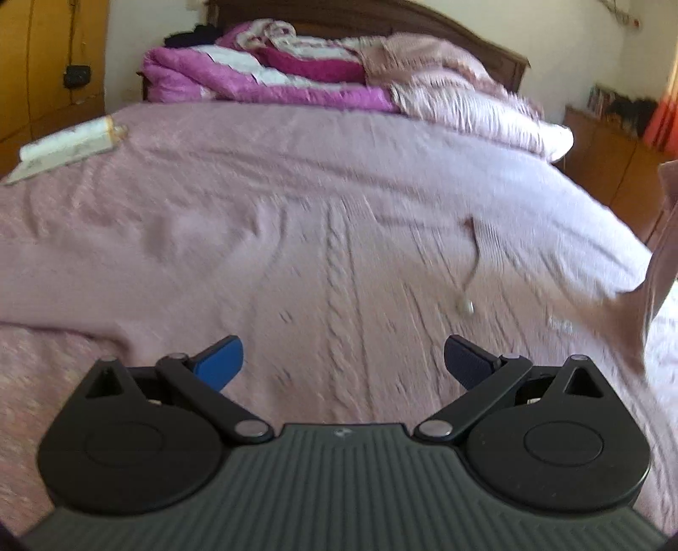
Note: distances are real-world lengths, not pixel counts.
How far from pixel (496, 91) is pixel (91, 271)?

1.414 m

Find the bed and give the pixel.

(321, 143)

